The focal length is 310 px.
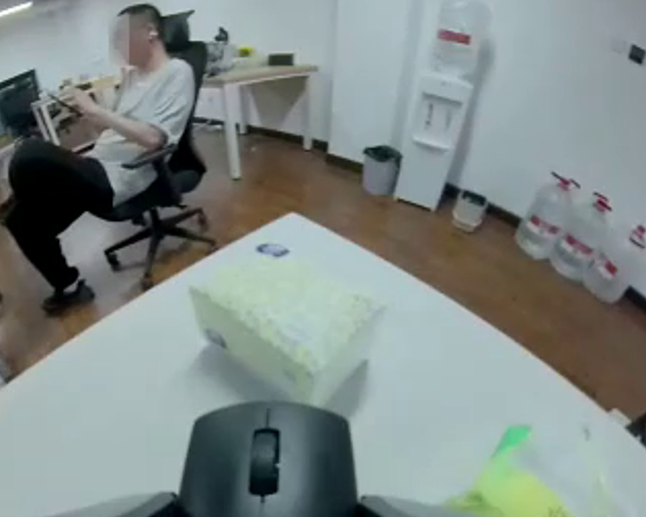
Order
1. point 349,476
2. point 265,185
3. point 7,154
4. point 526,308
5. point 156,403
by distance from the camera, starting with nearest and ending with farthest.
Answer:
point 349,476
point 156,403
point 526,308
point 265,185
point 7,154

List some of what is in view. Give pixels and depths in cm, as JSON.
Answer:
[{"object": "black computer mouse", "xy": [265, 511], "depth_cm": 7.2}]

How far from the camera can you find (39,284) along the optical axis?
1456 mm

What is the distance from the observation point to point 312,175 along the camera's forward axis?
2610mm

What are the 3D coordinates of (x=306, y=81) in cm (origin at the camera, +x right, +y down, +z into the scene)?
(-10.4, -157.8, 274.3)

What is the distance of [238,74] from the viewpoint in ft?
7.190

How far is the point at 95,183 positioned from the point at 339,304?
1231mm

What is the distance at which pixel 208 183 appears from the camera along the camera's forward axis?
2467 mm

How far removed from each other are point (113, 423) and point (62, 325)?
1527mm

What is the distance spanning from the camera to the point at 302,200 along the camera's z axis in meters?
2.264

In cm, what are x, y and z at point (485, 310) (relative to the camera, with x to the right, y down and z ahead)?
(82.8, 22.9, 152.3)

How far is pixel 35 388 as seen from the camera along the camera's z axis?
0.216 metres

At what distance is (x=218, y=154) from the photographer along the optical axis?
9.830 feet

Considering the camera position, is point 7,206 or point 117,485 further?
point 7,206

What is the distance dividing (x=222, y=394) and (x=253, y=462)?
178 mm

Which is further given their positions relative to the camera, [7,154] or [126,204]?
[7,154]

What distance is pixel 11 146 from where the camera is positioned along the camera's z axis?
4561mm

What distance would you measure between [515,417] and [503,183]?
2.288m
